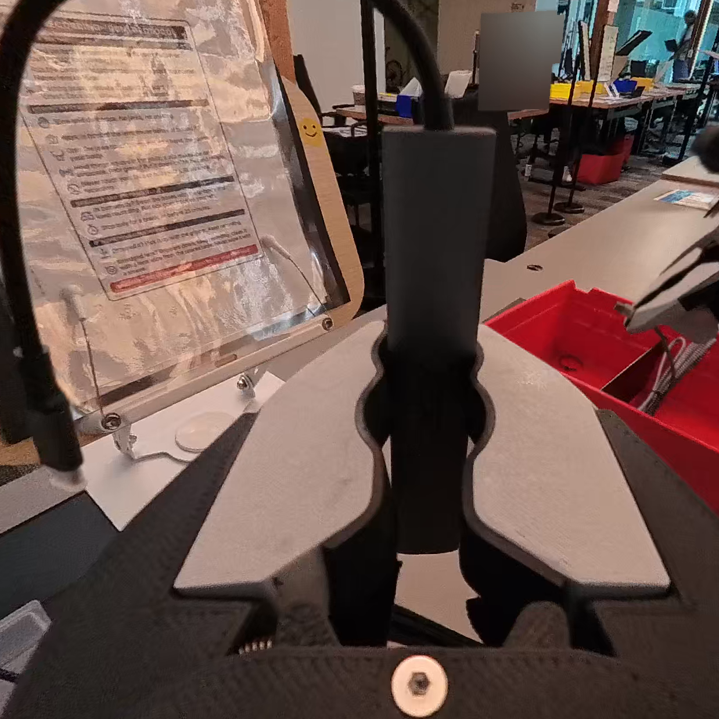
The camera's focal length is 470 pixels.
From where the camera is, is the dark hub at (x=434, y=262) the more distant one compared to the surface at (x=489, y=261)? no
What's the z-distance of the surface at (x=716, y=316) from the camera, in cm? Looks like 34.5 cm.
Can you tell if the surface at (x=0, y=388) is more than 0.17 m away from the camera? yes
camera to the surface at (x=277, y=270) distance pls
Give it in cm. It's about 44.0 cm away.
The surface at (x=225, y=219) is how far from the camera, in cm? 41.1 cm or so.
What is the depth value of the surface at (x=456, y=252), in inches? About 3.8 in.
